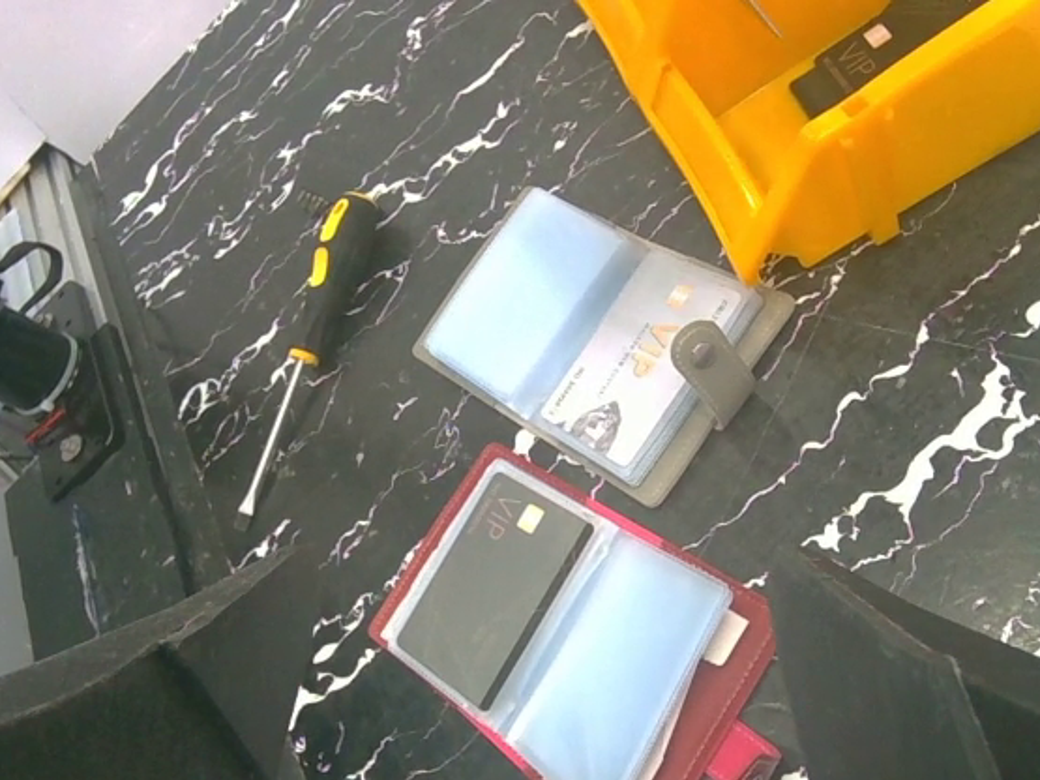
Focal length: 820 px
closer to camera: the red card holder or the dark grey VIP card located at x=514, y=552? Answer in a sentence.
The red card holder is the nearer one.
